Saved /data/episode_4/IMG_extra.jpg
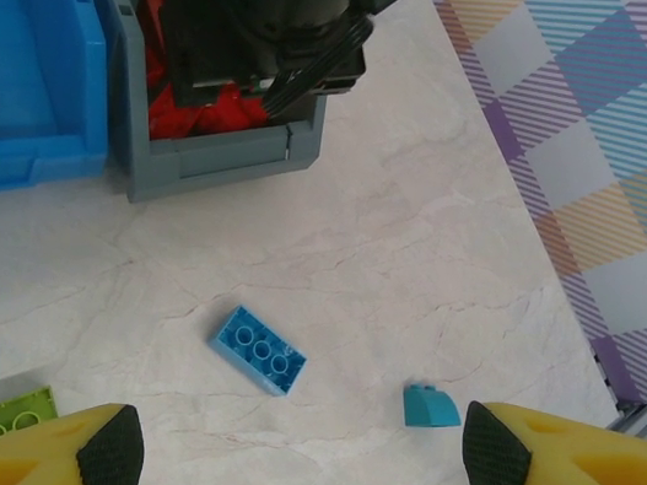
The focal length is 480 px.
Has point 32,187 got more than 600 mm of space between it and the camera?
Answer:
no
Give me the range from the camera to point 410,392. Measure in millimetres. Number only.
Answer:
403
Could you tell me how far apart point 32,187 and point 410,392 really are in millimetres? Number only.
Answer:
325
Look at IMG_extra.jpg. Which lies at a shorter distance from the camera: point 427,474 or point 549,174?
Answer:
point 427,474
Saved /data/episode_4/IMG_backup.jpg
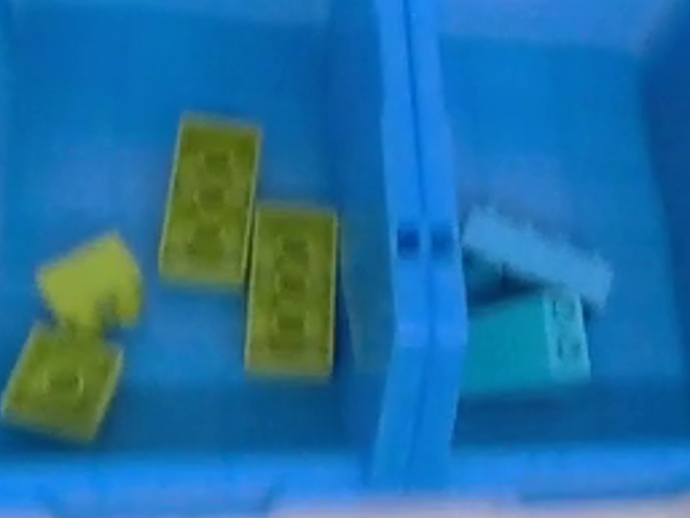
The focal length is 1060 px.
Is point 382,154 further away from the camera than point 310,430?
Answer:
no
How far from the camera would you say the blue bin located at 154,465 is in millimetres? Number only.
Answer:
337
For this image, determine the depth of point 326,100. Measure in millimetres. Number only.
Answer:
456
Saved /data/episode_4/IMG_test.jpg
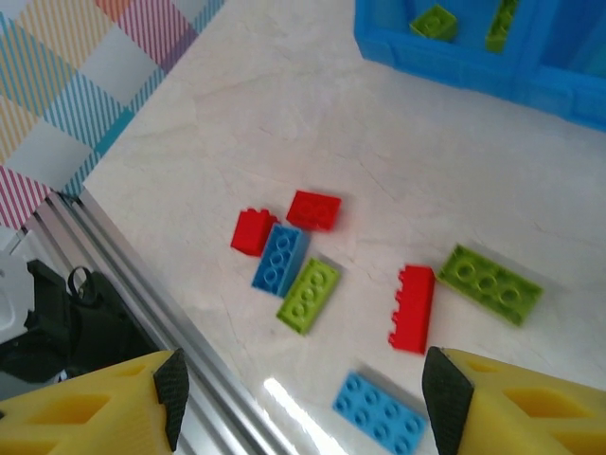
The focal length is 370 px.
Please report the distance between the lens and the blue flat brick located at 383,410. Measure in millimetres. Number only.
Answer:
260
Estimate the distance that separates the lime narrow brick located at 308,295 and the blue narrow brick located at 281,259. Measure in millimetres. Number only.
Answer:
42
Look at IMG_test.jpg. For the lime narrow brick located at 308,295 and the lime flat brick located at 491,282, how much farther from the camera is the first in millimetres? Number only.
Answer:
68
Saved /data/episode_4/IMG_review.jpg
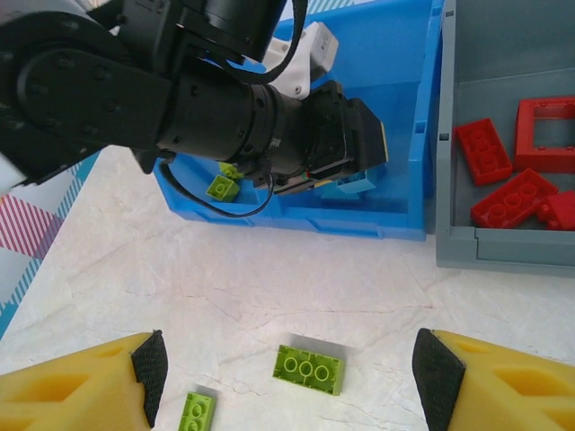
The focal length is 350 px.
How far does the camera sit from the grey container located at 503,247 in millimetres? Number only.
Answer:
276
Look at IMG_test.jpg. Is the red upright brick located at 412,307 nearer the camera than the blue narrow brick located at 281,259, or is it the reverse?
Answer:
red upright brick
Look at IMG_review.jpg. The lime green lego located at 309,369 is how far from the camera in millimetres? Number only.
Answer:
333
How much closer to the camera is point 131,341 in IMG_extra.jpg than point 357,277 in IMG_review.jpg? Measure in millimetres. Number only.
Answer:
61
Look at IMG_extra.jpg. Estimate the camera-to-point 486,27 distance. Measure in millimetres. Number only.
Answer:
686
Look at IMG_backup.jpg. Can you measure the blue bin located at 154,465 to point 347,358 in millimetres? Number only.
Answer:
82
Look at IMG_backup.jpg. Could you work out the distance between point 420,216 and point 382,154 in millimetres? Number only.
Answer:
24
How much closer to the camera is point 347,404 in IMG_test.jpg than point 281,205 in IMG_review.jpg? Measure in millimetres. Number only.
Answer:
99
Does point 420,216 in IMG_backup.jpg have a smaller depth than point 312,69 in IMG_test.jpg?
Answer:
yes
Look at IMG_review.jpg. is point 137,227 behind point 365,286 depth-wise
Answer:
yes
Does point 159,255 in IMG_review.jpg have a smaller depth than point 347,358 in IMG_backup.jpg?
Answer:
no
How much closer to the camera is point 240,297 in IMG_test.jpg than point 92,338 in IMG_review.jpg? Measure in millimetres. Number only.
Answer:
117
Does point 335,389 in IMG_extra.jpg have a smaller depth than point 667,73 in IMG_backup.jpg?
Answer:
yes
